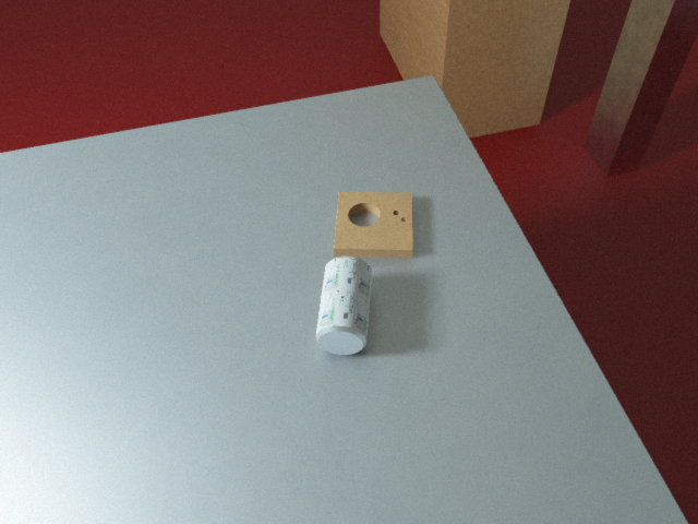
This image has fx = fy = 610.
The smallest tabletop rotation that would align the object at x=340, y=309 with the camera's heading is 8 deg.
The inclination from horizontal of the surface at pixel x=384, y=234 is 0 deg.
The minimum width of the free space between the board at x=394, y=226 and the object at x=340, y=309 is 0.048 m.
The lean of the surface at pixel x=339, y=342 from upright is 0 deg.
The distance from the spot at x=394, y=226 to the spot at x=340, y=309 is 0.204 m.
